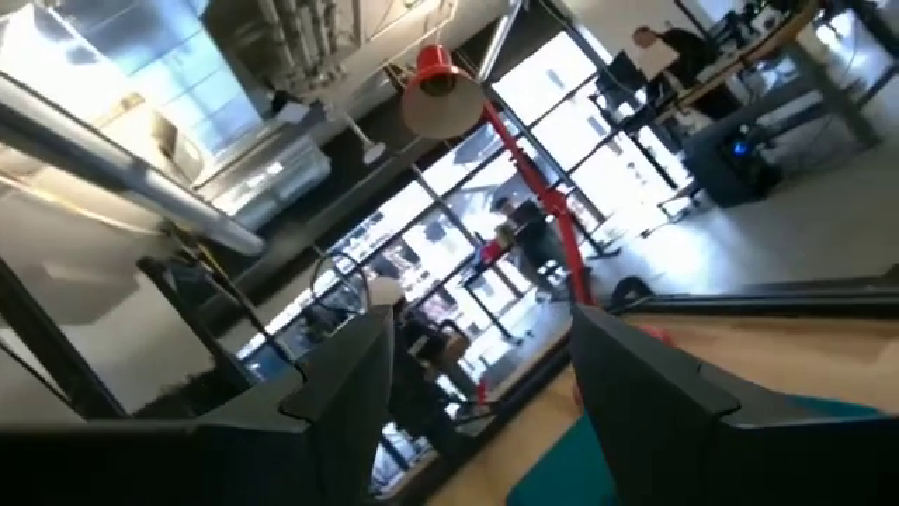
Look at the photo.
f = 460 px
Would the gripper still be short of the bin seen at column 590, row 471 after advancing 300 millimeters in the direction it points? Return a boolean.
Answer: false
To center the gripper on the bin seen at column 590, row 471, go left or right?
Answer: right
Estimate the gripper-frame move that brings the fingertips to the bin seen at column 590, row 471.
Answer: 127 millimeters to the right, then 297 millimeters down, then 241 millimeters forward
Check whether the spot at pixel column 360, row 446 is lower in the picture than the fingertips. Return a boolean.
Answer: true
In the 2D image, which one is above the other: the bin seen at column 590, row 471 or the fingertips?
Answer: the fingertips
